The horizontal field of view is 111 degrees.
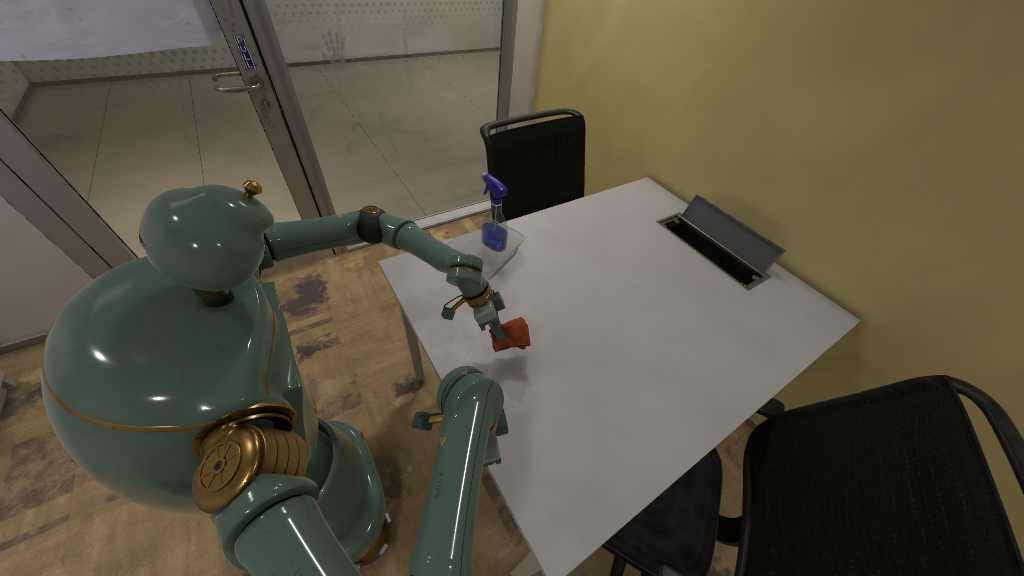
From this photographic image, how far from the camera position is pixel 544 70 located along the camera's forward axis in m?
2.082

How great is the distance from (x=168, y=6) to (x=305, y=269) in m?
1.249

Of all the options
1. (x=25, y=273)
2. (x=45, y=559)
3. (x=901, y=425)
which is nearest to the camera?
(x=901, y=425)

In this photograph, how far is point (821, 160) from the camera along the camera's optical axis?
115.1 cm

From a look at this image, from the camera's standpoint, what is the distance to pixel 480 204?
8.878 ft

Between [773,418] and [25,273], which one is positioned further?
[25,273]

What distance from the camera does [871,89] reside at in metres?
1.004

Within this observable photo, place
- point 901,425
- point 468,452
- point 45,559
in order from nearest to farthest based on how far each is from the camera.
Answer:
point 468,452, point 901,425, point 45,559

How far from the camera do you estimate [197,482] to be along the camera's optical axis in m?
0.447

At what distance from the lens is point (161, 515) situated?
4.241 feet

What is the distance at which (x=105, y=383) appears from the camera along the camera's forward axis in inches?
17.12

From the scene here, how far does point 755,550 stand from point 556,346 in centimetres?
67.8

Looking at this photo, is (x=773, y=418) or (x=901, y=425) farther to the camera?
(x=773, y=418)

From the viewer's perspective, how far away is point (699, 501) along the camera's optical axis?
1034 mm

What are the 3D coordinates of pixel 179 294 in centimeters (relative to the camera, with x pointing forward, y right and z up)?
(54.1, -50.2, -1.0)

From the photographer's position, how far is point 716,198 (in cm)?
148.4

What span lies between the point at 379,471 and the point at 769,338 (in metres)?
1.497

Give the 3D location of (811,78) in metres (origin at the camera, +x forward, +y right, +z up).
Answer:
(1.103, 0.922, 0.645)

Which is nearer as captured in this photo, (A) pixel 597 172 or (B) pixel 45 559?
(B) pixel 45 559

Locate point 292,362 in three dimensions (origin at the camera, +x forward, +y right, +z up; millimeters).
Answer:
(619, -379, -129)

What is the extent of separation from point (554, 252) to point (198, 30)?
1.551m

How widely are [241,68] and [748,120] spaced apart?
195.7 cm

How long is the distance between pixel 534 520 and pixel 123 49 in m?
2.000
